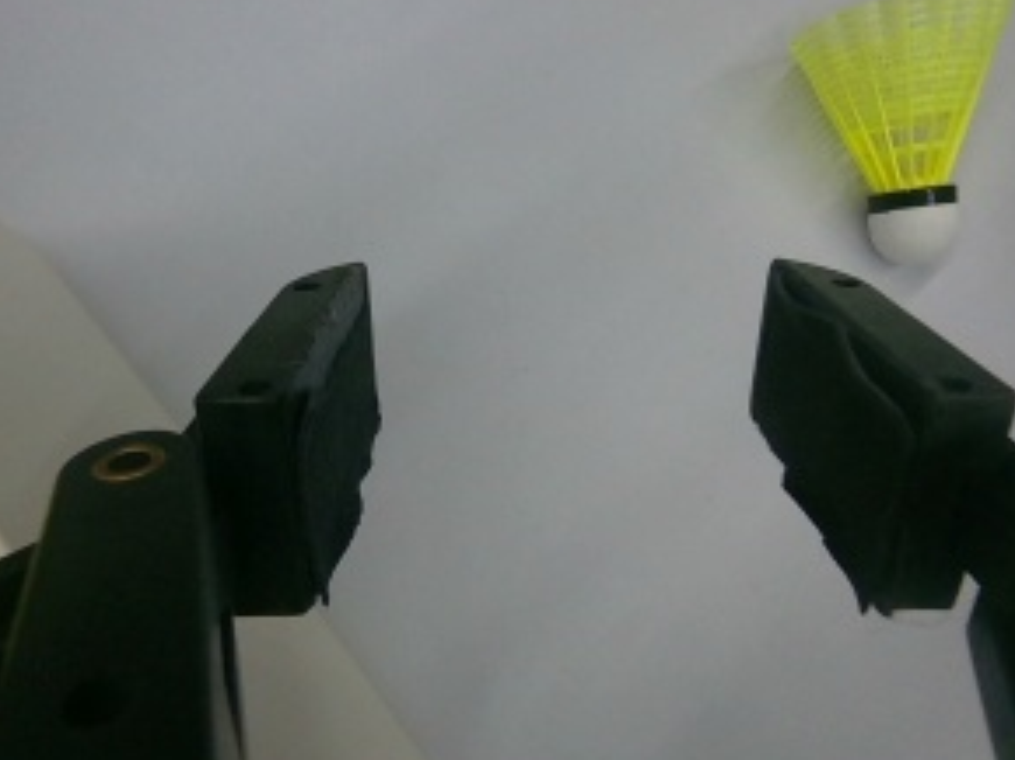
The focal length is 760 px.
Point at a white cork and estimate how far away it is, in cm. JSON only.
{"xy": [911, 236], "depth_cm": 24.0}
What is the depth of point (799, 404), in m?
0.097
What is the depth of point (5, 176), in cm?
24.0
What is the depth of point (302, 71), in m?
0.256
